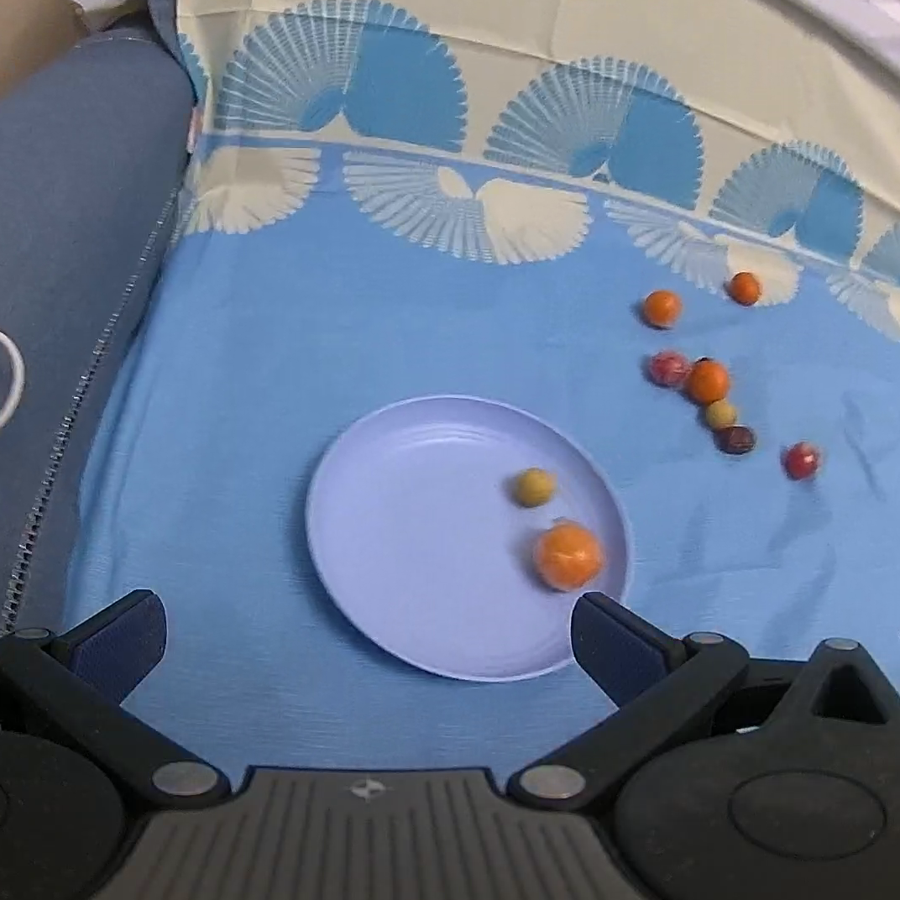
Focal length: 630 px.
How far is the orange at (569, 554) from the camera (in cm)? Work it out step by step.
Physical span ~ 3.9 cm
Edge pixels: (541, 577), (594, 536)
Span in pixels = sqrt((594 - 541)**2 + (577 - 536)**2) = 67 px
Depth = focal length * physical span / span in pixels = 630 * 3.9 / 67 = 36.7 cm
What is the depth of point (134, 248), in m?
0.449
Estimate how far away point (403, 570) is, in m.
0.357
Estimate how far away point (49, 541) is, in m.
0.310
